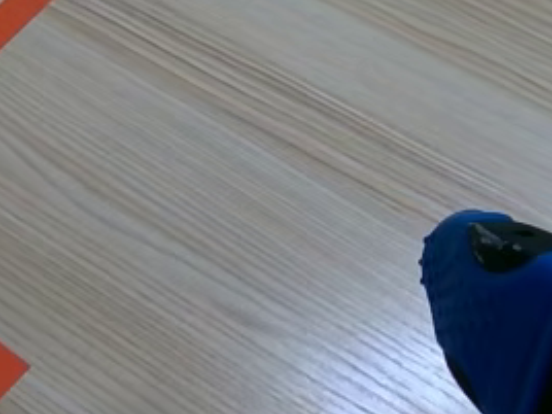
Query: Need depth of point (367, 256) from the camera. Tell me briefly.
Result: Estimated at 13.8 inches.
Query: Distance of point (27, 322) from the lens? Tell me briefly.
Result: It's 12.5 inches away.
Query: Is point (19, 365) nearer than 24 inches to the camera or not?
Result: Yes.
